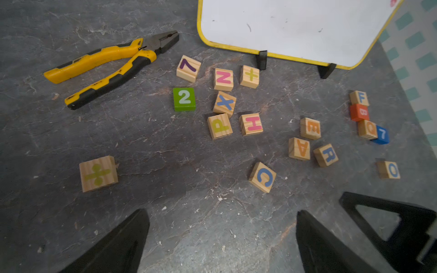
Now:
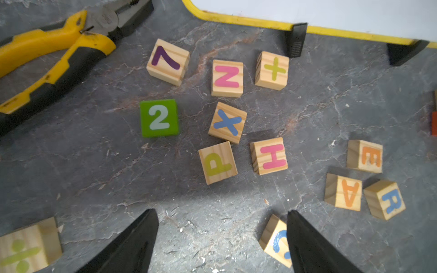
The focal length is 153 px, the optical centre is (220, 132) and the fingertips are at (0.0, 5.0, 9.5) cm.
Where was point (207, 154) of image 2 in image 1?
[213, 120]
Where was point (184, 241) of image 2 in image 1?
[199, 177]
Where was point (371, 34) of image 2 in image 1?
[304, 59]
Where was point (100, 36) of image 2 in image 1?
[151, 51]
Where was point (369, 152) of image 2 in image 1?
[312, 124]
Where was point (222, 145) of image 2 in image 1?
[222, 115]
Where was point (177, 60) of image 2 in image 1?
[194, 66]
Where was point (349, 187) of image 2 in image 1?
[301, 144]
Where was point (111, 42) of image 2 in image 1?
[155, 55]
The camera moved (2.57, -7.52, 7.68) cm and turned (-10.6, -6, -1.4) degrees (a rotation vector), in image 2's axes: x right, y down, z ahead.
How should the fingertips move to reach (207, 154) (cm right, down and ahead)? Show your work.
In image 1: (213, 120)
Lens distortion: small
With the camera's turn undone = (213, 120) rotated by (10.6, 6, 1.4) degrees = (230, 91)
Shift in y = 91 - 154 = -63 px
Pixels from centre = 91 - 132 = -41 px
Depth = (focal length · move down - pixels from centre · move ahead) / shift = (153 · (-7.52) - (-41) · 7.68) / (-63) = (-1150.56 - (-314.88)) / (-63) = -835.68 / (-63) = 13.3 cm
Right of the camera = (x - centre x) · depth / focal length = (207 - 220) · 13.3 / 153 = -1.1 cm
Down from the camera = (y - centre y) · depth / focal length = (154 - 132) · 13.3 / 153 = 1.9 cm
From the fingertips = (right, down, depth) - fingertips = (-1.1, 1.9, 13.3) - (0.0, 5.0, 9.5) = (-1.1, -3.1, 3.8) cm
Between the fingers? no
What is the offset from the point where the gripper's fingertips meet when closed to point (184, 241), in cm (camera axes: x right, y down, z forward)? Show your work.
In image 1: (199, 177)
Lens distortion: small
With the camera's turn undone = (199, 177) rotated by (10.6, 6, 1.4) degrees = (215, 147)
Shift in y = 147 - 241 = -94 px
Pixels from centre = 147 - 132 = 15 px
Depth = (focal length · move down - pixels from centre · move ahead) / shift = (153 · (-7.52) - 15 · 7.68) / (-94) = (-1150.56 - 115.2) / (-94) = -1265.76 / (-94) = 13.5 cm
Right of the camera ≈ -3.2 cm
Down from the camera ≈ 9.1 cm
From the fingertips = (right, down, depth) - fingertips = (-3.2, 9.1, 13.5) - (0.0, 5.0, 9.5) = (-3.2, 4.1, 4.0) cm
Between the fingers? no
